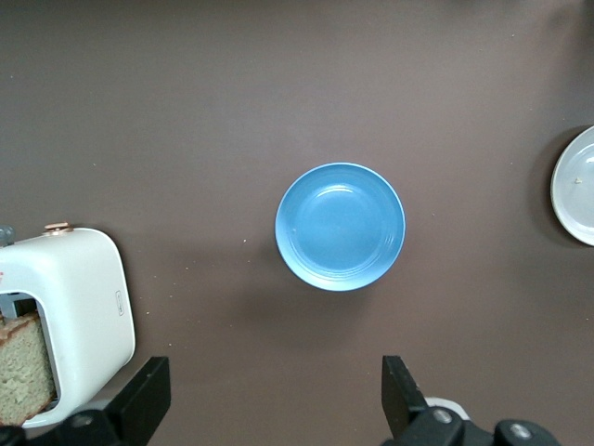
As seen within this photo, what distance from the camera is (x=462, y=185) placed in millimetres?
571

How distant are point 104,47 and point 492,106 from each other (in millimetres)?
596

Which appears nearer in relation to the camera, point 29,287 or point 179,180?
point 29,287

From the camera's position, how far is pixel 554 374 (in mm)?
619

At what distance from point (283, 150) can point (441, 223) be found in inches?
10.93

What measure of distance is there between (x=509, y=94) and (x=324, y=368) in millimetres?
530

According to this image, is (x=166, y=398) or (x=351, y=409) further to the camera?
(x=351, y=409)

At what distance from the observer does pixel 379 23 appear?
536mm

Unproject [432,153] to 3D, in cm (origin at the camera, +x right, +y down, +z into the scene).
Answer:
(20.7, -11.5, 56.4)

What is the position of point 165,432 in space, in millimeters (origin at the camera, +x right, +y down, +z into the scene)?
(-231, 354, 613)

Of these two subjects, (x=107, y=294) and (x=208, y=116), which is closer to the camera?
(x=107, y=294)

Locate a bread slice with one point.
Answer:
[25,370]

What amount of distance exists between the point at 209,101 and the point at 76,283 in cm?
31.2

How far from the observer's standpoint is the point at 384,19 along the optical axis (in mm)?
536

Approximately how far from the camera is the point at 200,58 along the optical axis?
1.757 feet

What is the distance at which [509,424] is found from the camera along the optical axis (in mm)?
99

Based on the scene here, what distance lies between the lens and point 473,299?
597 millimetres

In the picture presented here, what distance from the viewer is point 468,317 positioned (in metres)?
0.601
